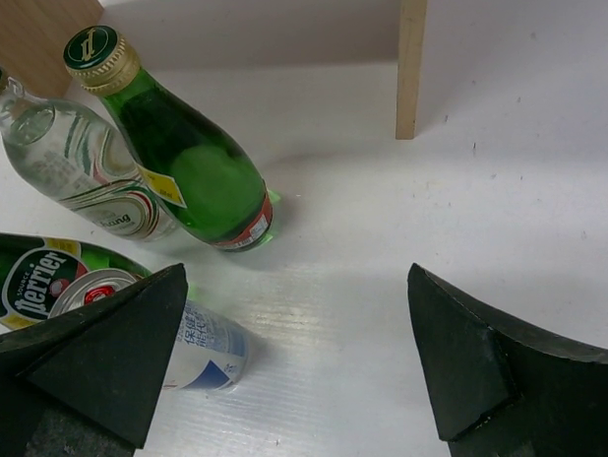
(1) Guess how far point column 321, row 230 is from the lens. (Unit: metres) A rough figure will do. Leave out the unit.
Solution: 0.31
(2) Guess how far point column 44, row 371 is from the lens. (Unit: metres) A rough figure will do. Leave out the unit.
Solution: 0.07
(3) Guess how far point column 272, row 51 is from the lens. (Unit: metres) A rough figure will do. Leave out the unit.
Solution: 0.40
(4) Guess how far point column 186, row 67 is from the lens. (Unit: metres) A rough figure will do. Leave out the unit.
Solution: 0.42
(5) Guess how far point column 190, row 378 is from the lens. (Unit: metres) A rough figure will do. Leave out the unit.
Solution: 0.22
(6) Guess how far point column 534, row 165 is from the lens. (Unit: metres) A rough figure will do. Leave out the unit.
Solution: 0.30
